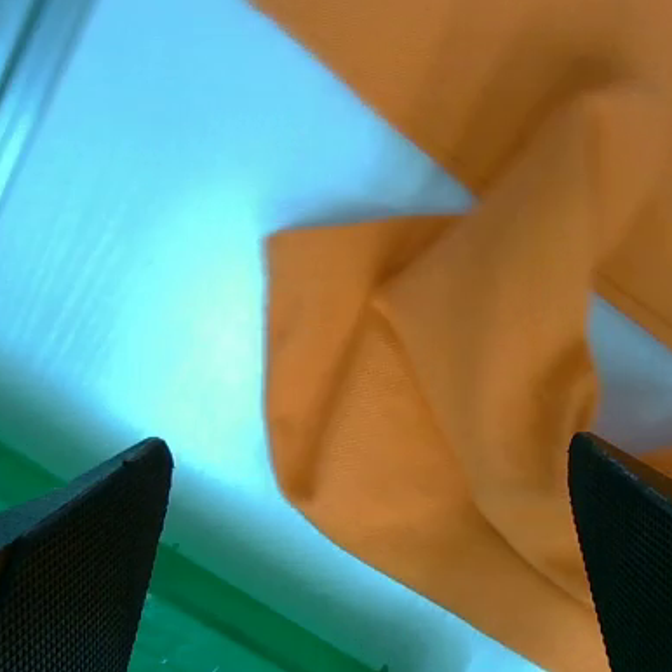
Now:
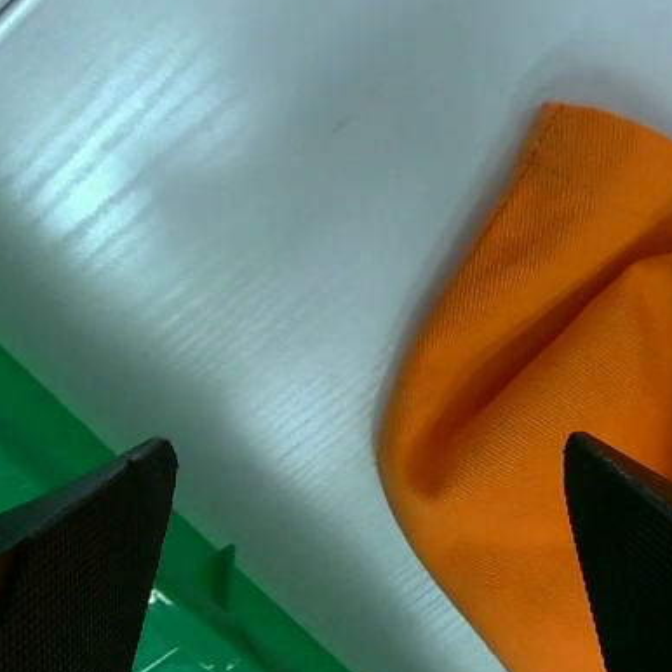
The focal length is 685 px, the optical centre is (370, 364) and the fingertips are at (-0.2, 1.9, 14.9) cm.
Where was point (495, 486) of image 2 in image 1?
[348, 478]
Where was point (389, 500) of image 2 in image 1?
[291, 508]
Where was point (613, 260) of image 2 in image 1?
[361, 303]
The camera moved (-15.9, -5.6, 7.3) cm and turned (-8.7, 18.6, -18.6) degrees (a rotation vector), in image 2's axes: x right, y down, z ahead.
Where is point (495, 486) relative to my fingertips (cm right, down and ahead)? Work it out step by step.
Match in image 1: (348, 478)
Lens distortion: small
Without the rotation = (348, 478) rotated by (8.7, -18.6, 18.6) degrees = (99, 327)
Disparity in x = 99 − 495 = -396 px
Pixels from centre = 99 − 370 = -271 px
Depth = (focal length × move right − pixels from centre × move ahead) ÷ disparity = (685 × (-15.9) − (-271) × 7.3) ÷ (-396) = (-10891.5 − (-1978.3)) ÷ (-396) = -8913.2 ÷ (-396) = 22.5 cm
Right of the camera = (x − centre x) × depth ÷ focal length = (495 − 370) × 22.5 ÷ 685 = 4.1 cm
Down from the camera = (y − centre y) × depth ÷ focal length = (486 − 364) × 22.5 ÷ 685 = 4.0 cm
From the fingertips = (right, down, depth) − fingertips = (4.1, 4.0, 22.5) − (-0.2, 1.9, 14.9) = (4.3, 2.1, 7.6) cm
Would closing now pinch that exact spot? no
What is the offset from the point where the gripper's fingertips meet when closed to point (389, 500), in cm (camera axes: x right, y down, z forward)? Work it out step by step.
Match in image 1: (291, 508)
Lens distortion: small
Without the rotation = (291, 508) rotated by (8.7, -18.6, 18.6) degrees = (25, 339)
Disparity in x = 25 − 389 = -364 px
Pixels from centre = 25 − 370 = -345 px
Depth = (focal length × move right − pixels from centre × move ahead) ÷ disparity = (685 × (-15.9) − (-345) × 7.3) ÷ (-364) = (-10891.5 − (-2518.5)) ÷ (-364) = -8373 ÷ (-364) = 23.0 cm
Right of the camera = (x − centre x) × depth ÷ focal length = (389 − 370) × 23.0 ÷ 685 = 0.6 cm
Down from the camera = (y − centre y) × depth ÷ focal length = (500 − 364) × 23.0 ÷ 685 = 4.6 cm
From the fingertips = (right, down, depth) − fingertips = (0.6, 4.6, 23.0) − (-0.2, 1.9, 14.9) = (0.8, 2.7, 8.1) cm
Would closing now pinch that exact spot? no
